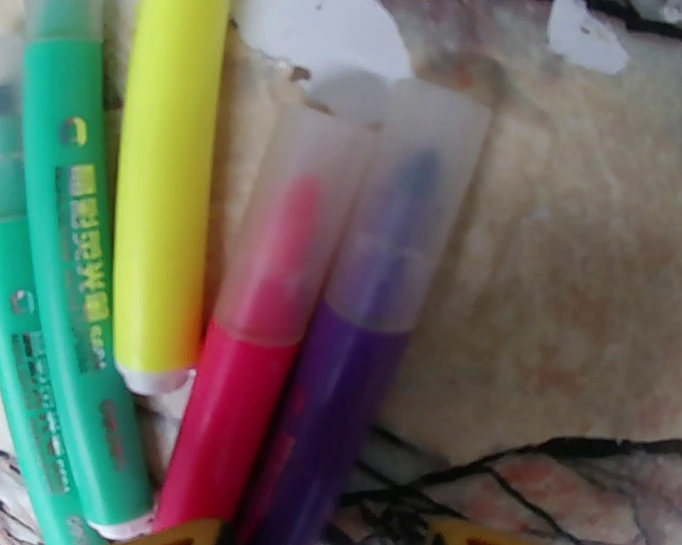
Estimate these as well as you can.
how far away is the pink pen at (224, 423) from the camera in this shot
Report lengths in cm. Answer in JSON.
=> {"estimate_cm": 9.0}
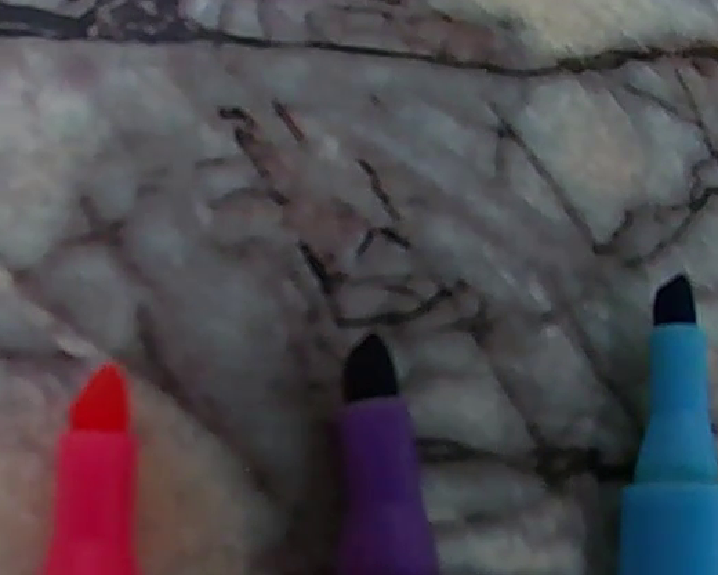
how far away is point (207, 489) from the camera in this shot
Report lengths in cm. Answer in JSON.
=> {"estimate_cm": 9.9}
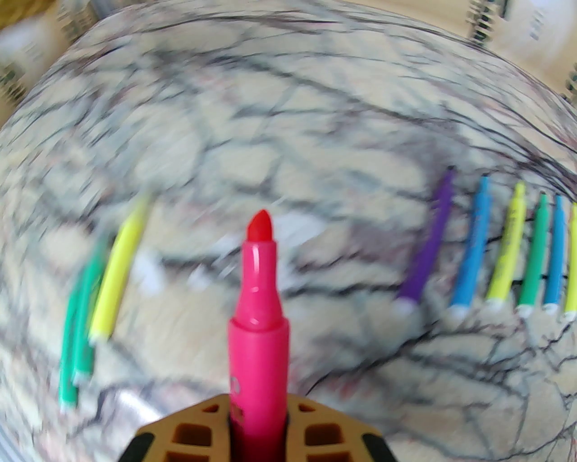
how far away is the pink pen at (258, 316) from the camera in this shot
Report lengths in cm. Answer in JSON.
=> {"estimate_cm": 6.3}
